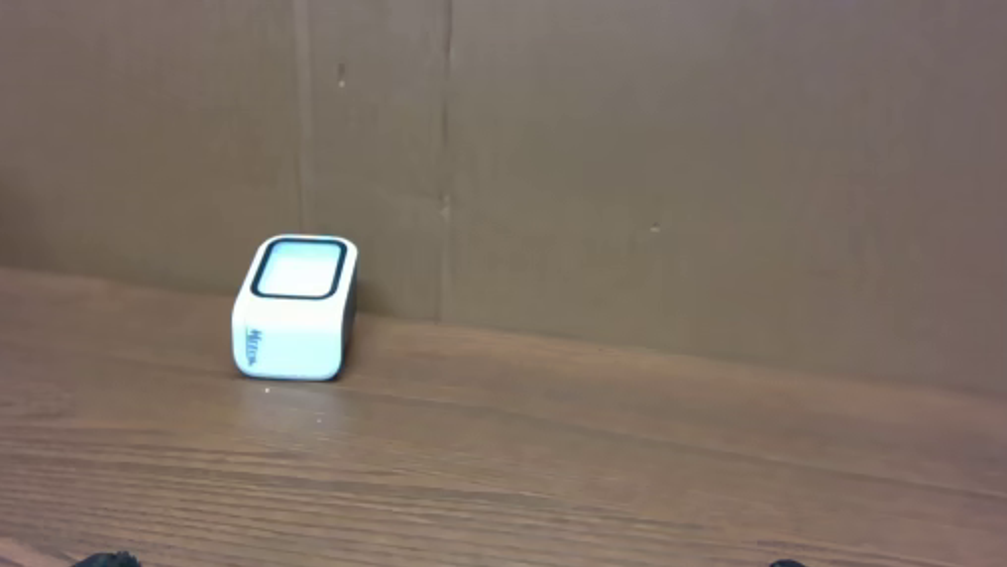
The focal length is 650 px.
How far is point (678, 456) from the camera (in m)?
0.457
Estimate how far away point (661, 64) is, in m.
0.520
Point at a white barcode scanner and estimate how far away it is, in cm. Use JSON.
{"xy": [294, 300], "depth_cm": 52.7}
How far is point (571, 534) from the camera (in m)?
0.378
